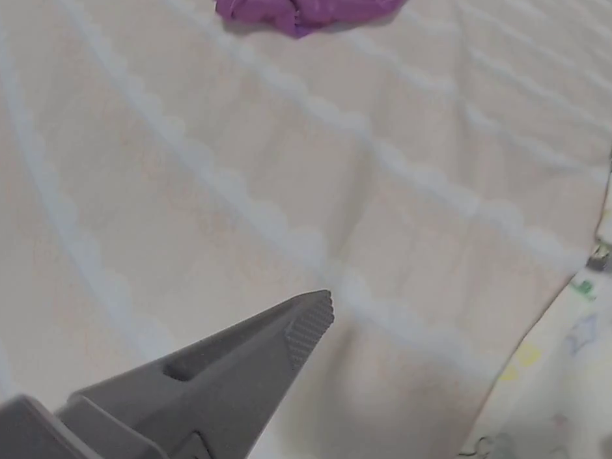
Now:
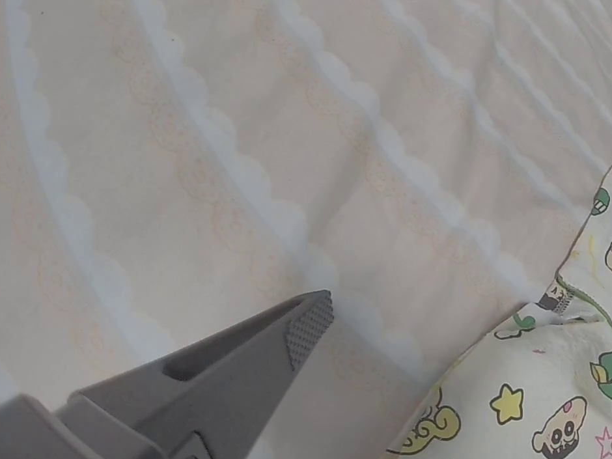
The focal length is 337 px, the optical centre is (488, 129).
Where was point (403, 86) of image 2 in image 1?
[390, 106]
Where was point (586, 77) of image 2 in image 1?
[567, 54]
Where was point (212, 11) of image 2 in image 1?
[202, 90]
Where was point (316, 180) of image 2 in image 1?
[328, 203]
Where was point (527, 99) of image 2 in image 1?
[513, 87]
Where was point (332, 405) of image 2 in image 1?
[392, 415]
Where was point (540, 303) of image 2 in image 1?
[588, 267]
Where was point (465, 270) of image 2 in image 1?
[495, 252]
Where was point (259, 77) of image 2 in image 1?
[256, 131]
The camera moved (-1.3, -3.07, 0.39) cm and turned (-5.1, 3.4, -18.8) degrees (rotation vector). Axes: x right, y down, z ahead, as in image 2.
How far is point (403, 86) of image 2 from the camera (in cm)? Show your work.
Match in image 1: (390, 106)
Lens distortion: small
Without the rotation = (390, 106) rotated by (5.1, -3.4, 18.8) degrees = (385, 41)
Disparity in y = 41 - 86 = -45 px
Pixels from centre = 41 - 129 = -88 px
Depth = (focal length · move down - pixels from centre · move ahead) / disparity = (337 · (-3.07) - (-88) · 0.39) / (-45) = (-1034.59 - (-34.32)) / (-45) = -1000.27 / (-45) = 22.2 cm
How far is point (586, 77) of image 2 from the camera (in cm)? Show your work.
Match in image 1: (567, 54)
Lens distortion: small
Without the rotation = (567, 54) rotated by (5.1, -3.4, 18.8) degrees = (573, 50)
Disparity in y = 50 - 77 = -27 px
Pixels from centre = 50 - 129 = -79 px
Depth = (focal length · move down - pixels from centre · move ahead) / disparity = (337 · (-3.07) - (-79) · 0.39) / (-27) = (-1034.59 - (-30.81)) / (-27) = -1003.78 / (-27) = 37.2 cm
